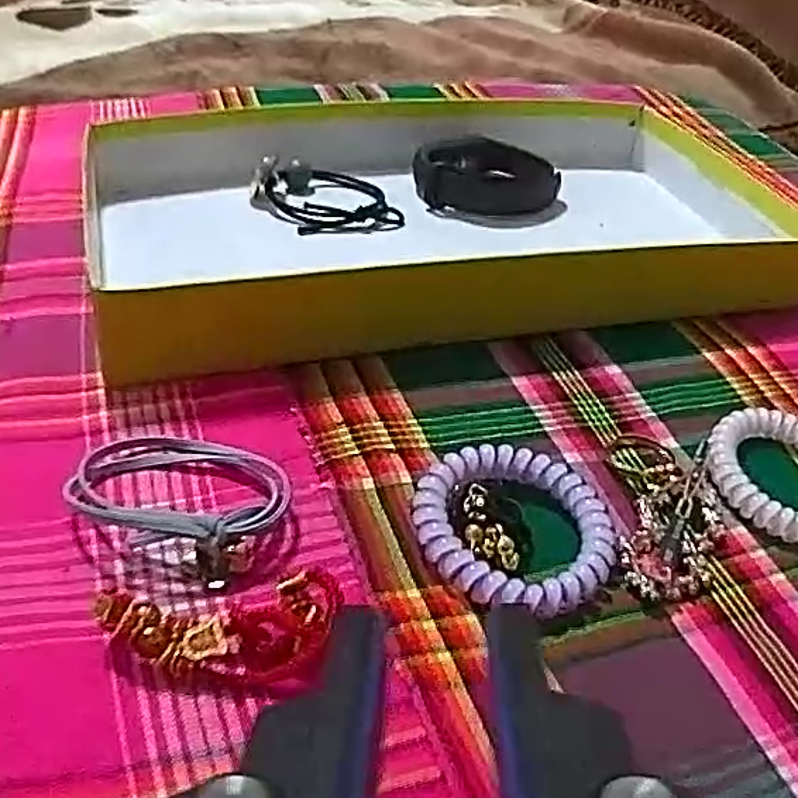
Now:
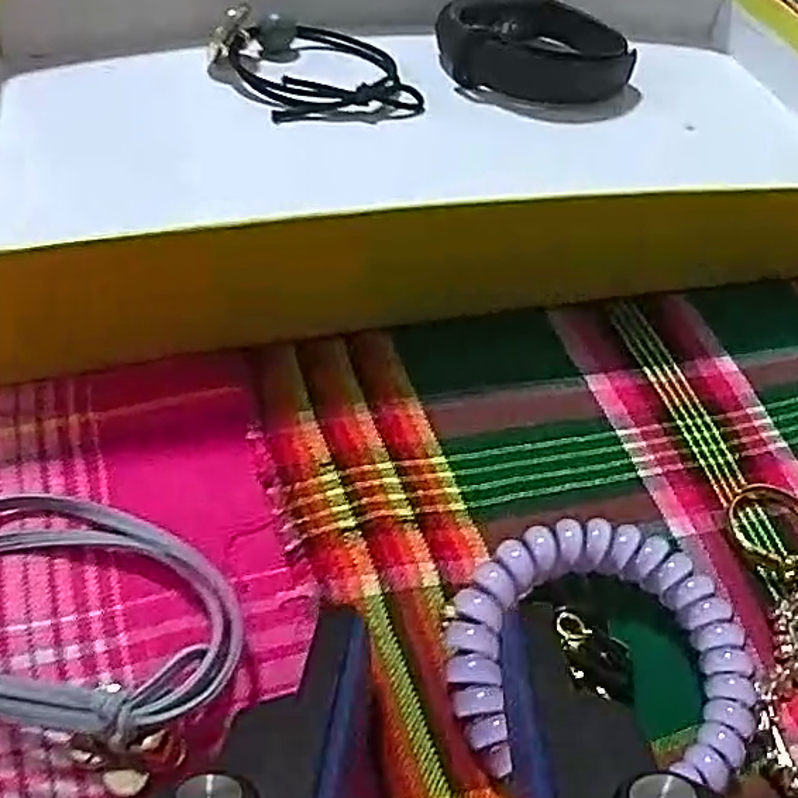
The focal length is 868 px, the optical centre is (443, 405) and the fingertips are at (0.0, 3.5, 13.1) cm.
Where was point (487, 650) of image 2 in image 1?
[439, 507]
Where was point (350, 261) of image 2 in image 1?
[358, 306]
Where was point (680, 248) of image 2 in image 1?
[584, 299]
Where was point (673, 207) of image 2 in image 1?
[573, 264]
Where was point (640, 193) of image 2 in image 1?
[548, 254]
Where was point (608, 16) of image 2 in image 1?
[544, 150]
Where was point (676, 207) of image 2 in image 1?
[575, 264]
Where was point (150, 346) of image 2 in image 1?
[225, 363]
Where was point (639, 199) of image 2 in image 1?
[547, 257]
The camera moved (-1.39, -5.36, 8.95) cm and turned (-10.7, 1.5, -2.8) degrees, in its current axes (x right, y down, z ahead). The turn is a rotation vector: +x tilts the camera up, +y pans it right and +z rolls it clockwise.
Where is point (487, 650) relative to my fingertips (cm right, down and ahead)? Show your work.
In image 1: (439, 507)
Lens distortion: small
Without the rotation = (439, 507) rotated by (10.7, -1.5, 2.8) degrees = (415, 344)
Disparity in y = 344 − 650 = -306 px
Pixels from centre = 344 − 405 = -61 px
Depth = (focal length × move down − pixels from centre × move ahead) / disparity = (868 × (-5.36) − (-61) × 8.95) / (-306) = (-4652.48 − (-545.95)) / (-306) = -4106.53 / (-306) = 13.4 cm
Right of the camera = (x − centre x) × depth / focal length = (487 − 443) × 13.4 / 868 = 0.7 cm
Down from the camera = (y − centre y) × depth / focal length = (650 − 405) × 13.4 / 868 = 3.8 cm
From the fingertips = (right, down, depth) − fingertips = (0.7, 3.8, 13.4) − (0.0, 3.5, 13.1) = (0.7, 0.3, 0.3) cm
If I closed now, would that point be between the fingertips? yes
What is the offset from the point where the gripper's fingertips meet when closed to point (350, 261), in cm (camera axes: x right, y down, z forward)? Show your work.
In image 1: (358, 306)
Lens distortion: small
Without the rotation = (358, 306) rotated by (10.7, -1.5, 2.8) degrees = (340, 131)
Disparity in y = 131 − 261 = -130 px
Pixels from centre = 131 − 405 = -274 px
Depth = (focal length × move down − pixels from centre × move ahead) / disparity = (868 × (-5.36) − (-274) × 8.95) / (-130) = (-4652.48 − (-2452.3)) / (-130) = -2200.18 / (-130) = 16.9 cm
Right of the camera = (x − centre x) × depth / focal length = (350 − 443) × 16.9 / 868 = -1.8 cm
Down from the camera = (y − centre y) × depth / focal length = (261 − 405) × 16.9 / 868 = -2.8 cm
From the fingertips = (right, down, depth) − fingertips = (-1.8, -2.8, 16.9) − (0.0, 3.5, 13.1) = (-1.8, -6.3, 3.8) cm
If I closed now, would that point be between the fingertips? no
